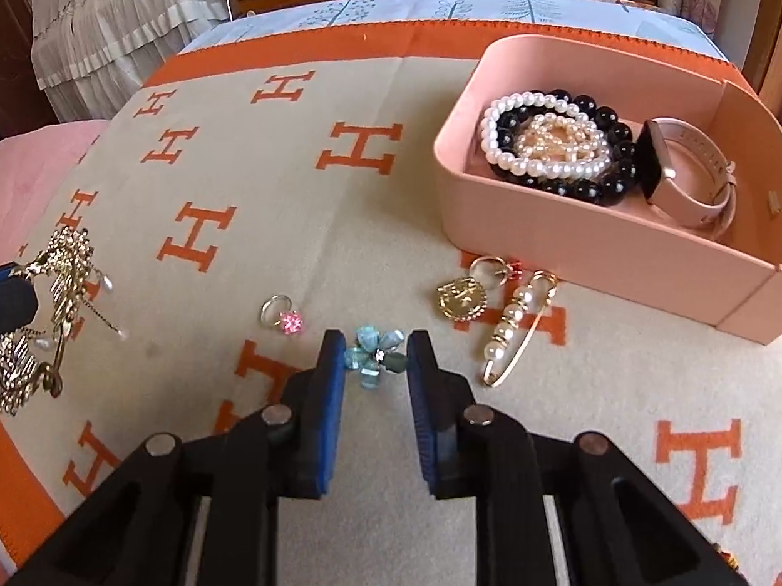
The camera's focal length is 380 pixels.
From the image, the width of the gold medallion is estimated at 0.02 metres.
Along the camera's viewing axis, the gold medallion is 0.15 metres out.
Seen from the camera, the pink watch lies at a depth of 0.14 metres.
